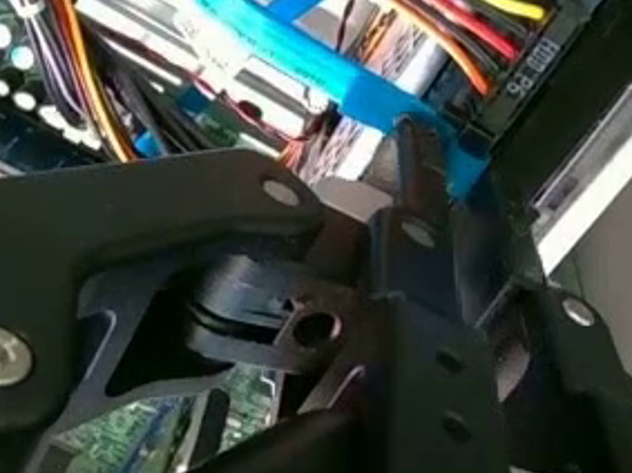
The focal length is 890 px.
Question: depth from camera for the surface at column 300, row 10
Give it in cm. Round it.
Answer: 24 cm

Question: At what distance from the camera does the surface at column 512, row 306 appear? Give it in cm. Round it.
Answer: 13 cm

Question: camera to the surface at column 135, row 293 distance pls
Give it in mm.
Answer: 98 mm

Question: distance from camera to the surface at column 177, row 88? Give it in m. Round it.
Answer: 0.26 m

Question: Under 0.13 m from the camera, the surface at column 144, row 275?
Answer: Yes

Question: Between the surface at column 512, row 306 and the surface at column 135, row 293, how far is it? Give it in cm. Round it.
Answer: 6 cm

